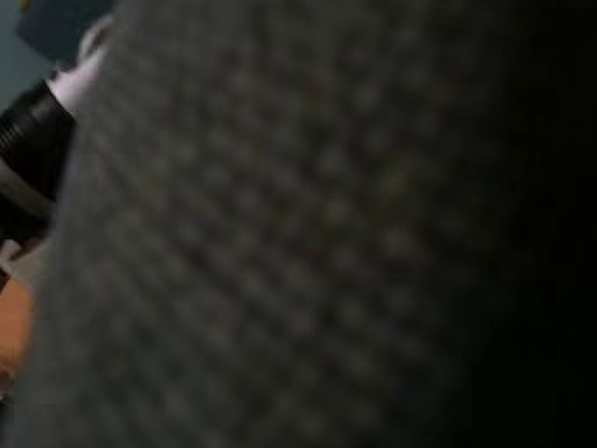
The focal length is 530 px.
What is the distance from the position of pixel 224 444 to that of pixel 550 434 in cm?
3.2

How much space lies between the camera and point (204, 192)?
0.193 feet

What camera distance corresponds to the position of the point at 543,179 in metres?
0.052

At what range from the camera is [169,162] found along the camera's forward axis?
0.062 metres

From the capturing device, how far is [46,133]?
25.0 cm

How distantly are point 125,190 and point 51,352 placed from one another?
0.072 ft

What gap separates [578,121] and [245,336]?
0.040 meters

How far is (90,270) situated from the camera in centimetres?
6.4

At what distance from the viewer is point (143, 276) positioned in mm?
60

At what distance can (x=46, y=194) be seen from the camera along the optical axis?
25.7 centimetres

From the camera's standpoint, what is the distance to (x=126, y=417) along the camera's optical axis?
2.20 inches

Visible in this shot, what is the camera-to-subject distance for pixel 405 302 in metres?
0.051

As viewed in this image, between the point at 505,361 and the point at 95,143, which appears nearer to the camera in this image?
the point at 505,361

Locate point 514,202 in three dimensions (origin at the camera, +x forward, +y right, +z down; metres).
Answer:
(0.052, 0.021, -0.002)

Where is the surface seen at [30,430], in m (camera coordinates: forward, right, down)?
(0.063, -0.033, 0.025)

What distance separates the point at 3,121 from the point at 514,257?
26.8 centimetres

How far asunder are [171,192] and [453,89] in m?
0.033

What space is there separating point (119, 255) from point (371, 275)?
0.030m

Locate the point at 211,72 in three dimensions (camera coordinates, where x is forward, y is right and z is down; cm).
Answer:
(6.2, -1.0, -1.8)
